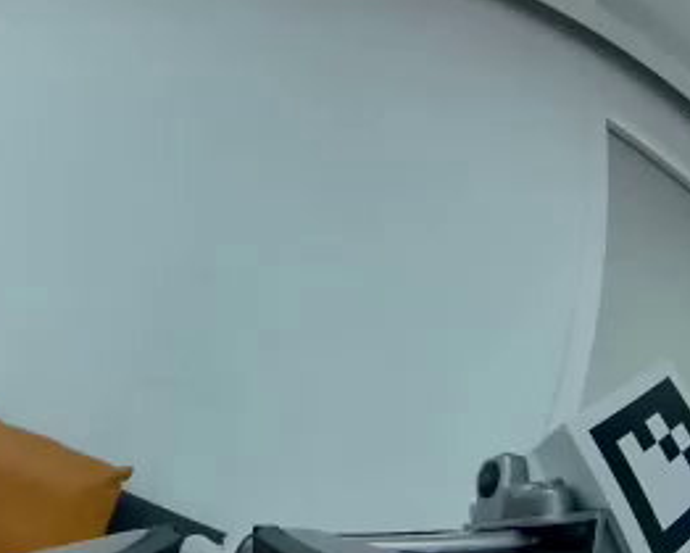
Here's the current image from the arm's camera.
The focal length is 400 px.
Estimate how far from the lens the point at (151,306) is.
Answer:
About 90.4 cm.
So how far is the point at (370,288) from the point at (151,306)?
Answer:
Approximately 55.1 cm.
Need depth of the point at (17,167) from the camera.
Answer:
I'd say 92.7 cm.
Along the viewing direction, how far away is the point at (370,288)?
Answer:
The depth is 103.0 cm.
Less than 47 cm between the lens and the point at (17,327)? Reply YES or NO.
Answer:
NO
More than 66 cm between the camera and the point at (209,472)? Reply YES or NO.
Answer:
YES
